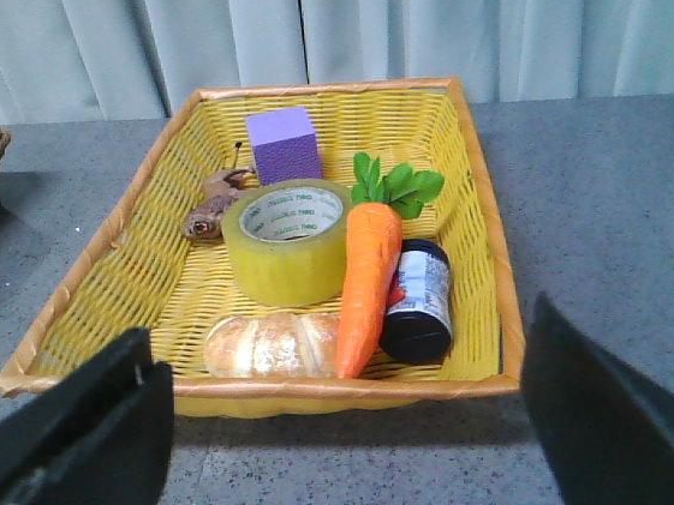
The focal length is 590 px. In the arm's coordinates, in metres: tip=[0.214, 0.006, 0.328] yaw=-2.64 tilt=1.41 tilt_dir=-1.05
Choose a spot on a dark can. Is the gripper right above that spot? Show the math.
Dark can: pixel (418, 322)
Where the gripper would land: below the image
Error right in the image ≈ 0.032 m
Error up in the image ≈ 0.196 m
Image right, in the arm's axes = (cos(yaw), sin(yaw)) = (cos(-2.64), sin(-2.64)) = (-0.877, -0.481)
Image up, in the arm's axes = (-sin(yaw), cos(yaw)) = (0.481, -0.877)
Move = error right × image right + error up × image up = 0.032 × (-0.877, -0.481) + 0.196 × (0.481, -0.877) = (0.066, -0.187) m
Goal = tip + move = (0.214, 0.006) + (0.066, -0.187) = (0.280, -0.181) m
Length of the move = √(0.066² + (-0.187)²) = 0.198 m
Lined up (within 0.02 m)? 0.198 ≥ 0.02, so no
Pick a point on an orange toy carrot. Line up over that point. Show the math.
Orange toy carrot: pixel (394, 198)
Where the gripper would land: below the image
Error right in the image ≈ 0.028 m
Error up in the image ≈ 0.305 m
Image right, in the arm's axes = (cos(yaw), sin(yaw)) = (cos(-2.64), sin(-2.64)) = (-0.877, -0.481)
Image up, in the arm's axes = (-sin(yaw), cos(yaw)) = (0.481, -0.877)
Move = error right × image right + error up × image up = 0.028 × (-0.877, -0.481) + 0.305 × (0.481, -0.877) = (0.122, -0.281) m
Goal = tip + move = (0.214, 0.006) + (0.122, -0.281) = (0.336, -0.275) m
Length of the move = √(0.122² + (-0.281)²) = 0.306 m
Lined up before the move (within 0.02 m)? 0.306 ≥ 0.02, so no
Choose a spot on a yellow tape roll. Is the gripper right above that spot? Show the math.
Yellow tape roll: pixel (300, 246)
Where the gripper would land: below the image
Error right in the image ≈ -0.044 m
Error up in the image ≈ 0.268 m
Image right, in the arm's axes = (cos(yaw), sin(yaw)) = (cos(-2.64), sin(-2.64)) = (-0.877, -0.481)
Image up, in the arm's axes = (-sin(yaw), cos(yaw)) = (0.481, -0.877)
Move = error right × image right + error up × image up = -0.044 × (-0.877, -0.481) + 0.268 × (0.481, -0.877) = (0.167, -0.214) m
Goal = tip + move = (0.214, 0.006) + (0.167, -0.214) = (0.381, -0.208) m
Length of the move = √(0.167² + (-0.214)²) = 0.271 m
Lined up (within 0.02 m)? 0.271 ≥ 0.02, so no
